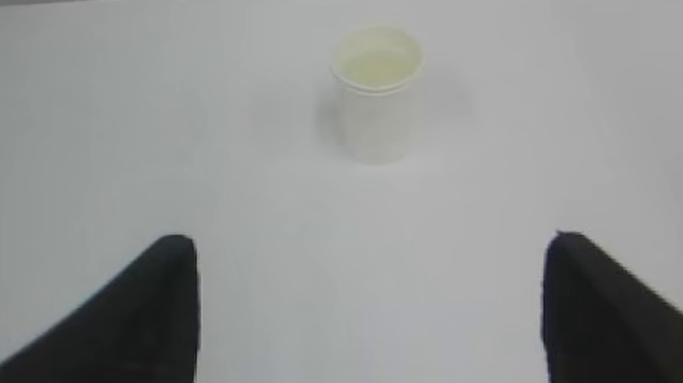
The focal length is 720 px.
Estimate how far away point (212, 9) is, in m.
0.697
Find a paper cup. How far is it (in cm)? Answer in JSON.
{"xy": [378, 62], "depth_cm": 52.2}
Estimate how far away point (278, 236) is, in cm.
48.7
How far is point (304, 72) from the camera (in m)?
0.620
